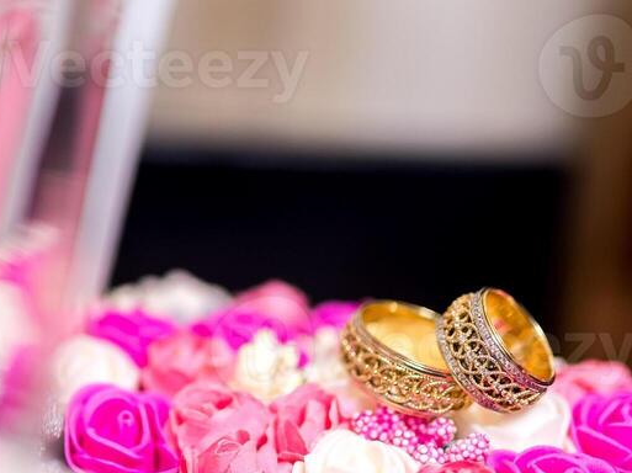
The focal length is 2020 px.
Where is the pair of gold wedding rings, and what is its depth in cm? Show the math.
Location: (450, 354)
Edge pixels: (343, 349), (550, 359)
Size in the image = √((550 - 343)² + (359 - 349)²) = 207 px
Actual size ≈ 3.4 cm
Depth = focal length · actual size / size in the image = 2020 · 3.4 / 207 = 33.2 cm
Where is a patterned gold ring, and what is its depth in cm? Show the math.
Location: (402, 357)
Edge pixels: (356, 311), (449, 412)
Size in the image = √((449 - 356)² + (412 - 311)²) = 137 px
Actual size ≈ 2.2 cm
Depth = focal length · actual size / size in the image = 2020 · 2.2 / 137 = 32.4 cm
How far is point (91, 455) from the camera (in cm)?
33.2
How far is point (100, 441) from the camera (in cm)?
33.1
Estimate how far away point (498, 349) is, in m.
0.32
